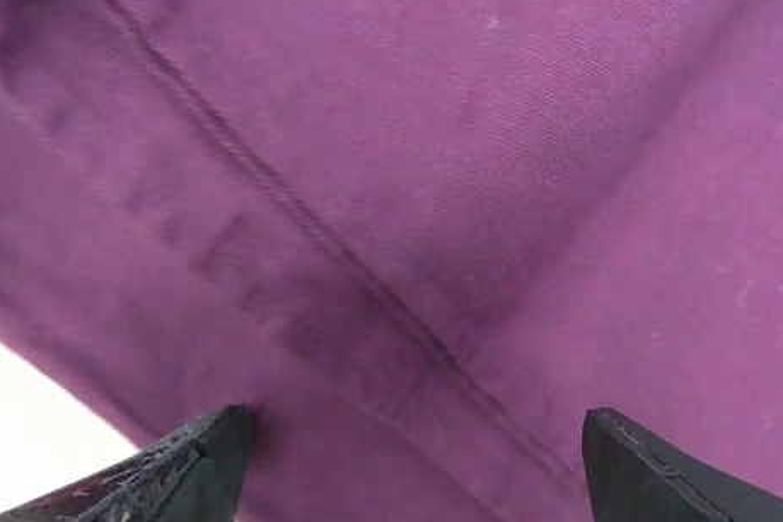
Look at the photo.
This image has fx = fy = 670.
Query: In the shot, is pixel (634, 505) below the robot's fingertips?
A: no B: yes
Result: B: yes
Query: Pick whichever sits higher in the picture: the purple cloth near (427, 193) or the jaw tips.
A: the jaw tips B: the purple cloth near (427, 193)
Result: B: the purple cloth near (427, 193)
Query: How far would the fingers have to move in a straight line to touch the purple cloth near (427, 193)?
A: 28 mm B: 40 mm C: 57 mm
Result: C: 57 mm
